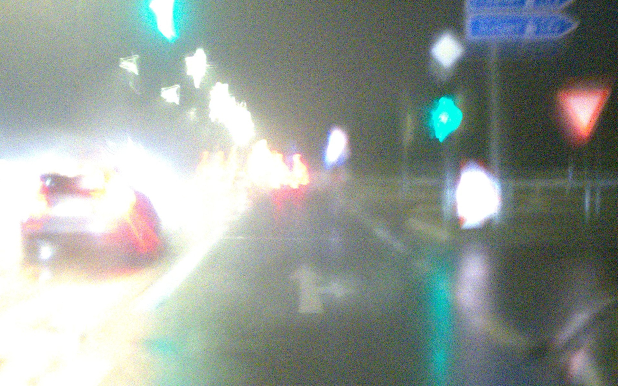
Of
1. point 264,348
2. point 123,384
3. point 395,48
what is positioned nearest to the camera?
point 123,384

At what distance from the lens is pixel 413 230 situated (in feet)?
76.2

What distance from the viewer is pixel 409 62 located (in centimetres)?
2691

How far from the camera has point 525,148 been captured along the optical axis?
909 inches

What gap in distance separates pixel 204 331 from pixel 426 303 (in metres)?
2.91

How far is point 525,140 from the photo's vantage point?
23.0 m

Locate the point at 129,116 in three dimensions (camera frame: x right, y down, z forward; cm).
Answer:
(-140, -57, 872)

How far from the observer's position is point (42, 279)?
13.2 meters

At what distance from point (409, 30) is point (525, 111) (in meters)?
4.90

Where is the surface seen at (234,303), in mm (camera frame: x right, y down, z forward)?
(-708, 1113, 10772)

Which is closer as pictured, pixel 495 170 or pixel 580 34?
pixel 495 170

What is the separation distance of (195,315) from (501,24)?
1633cm

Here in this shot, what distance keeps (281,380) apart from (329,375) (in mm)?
380

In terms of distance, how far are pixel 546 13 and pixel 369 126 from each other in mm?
39671

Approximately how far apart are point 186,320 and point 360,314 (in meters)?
1.60

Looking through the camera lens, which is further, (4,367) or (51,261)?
(51,261)

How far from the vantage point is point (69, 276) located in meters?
13.4

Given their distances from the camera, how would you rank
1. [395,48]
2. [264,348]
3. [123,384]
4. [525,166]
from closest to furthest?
[123,384], [264,348], [525,166], [395,48]

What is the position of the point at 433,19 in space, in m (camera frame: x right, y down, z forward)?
(3.05, -4.06, 26.55)

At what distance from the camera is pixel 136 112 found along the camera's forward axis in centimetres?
873

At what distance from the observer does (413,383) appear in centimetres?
738

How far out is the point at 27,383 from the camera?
7.33 meters

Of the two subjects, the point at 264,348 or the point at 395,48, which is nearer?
the point at 264,348
